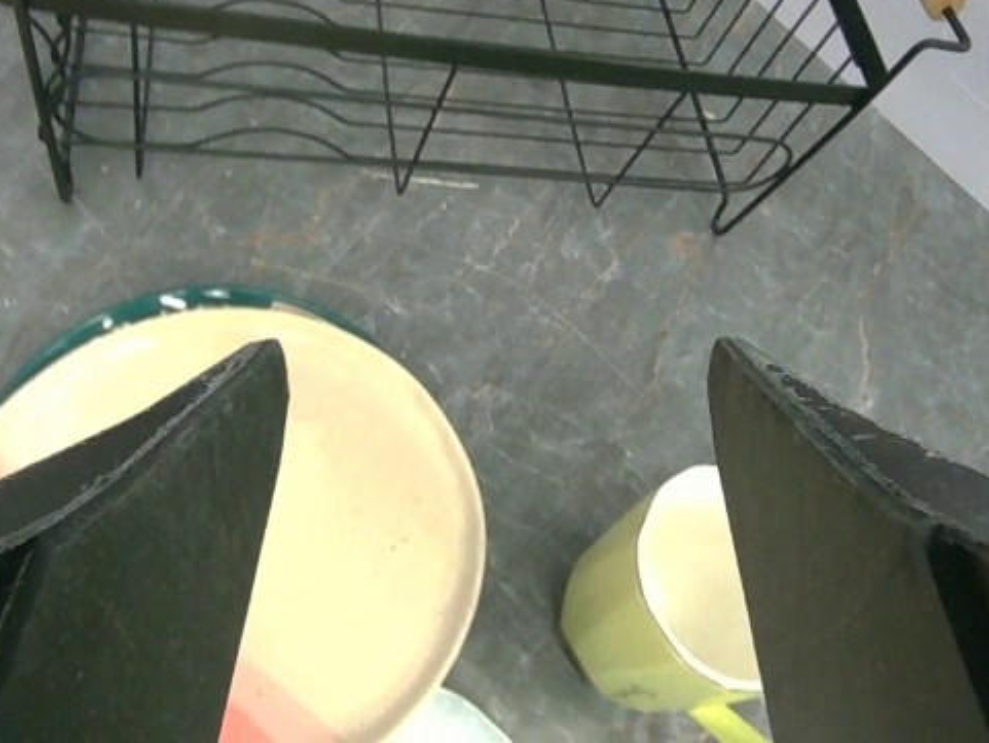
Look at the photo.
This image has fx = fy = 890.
### Do you agree or disagree: the gripper isn't to the left of the yellow-green mug at pixel 673,579 in the wrist camera image.
disagree

### Suppose a robot must pull the yellow-green mug at pixel 673,579, not push it, so it ends up further off-centre in the image. Which side of the yellow-green mug at pixel 673,579 should the gripper hold, right or left?
right

